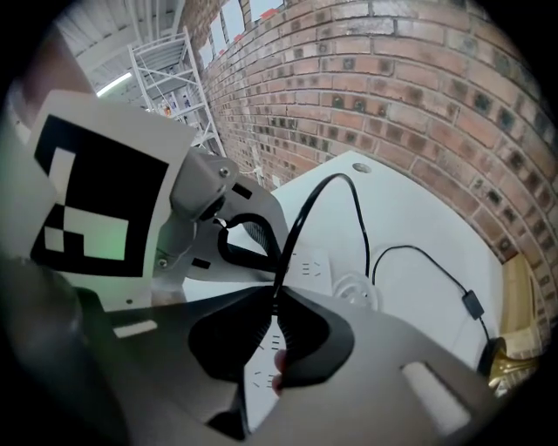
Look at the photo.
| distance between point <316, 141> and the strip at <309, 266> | 543 millimeters |
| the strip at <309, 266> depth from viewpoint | 160 millimeters |
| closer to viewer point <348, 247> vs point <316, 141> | point <348, 247> |
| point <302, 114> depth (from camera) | 464 millimeters |
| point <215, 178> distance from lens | 71 millimeters |
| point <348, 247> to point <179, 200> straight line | 223 millimeters |
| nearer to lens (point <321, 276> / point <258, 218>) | point <258, 218> |
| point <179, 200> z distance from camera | 65 millimeters |
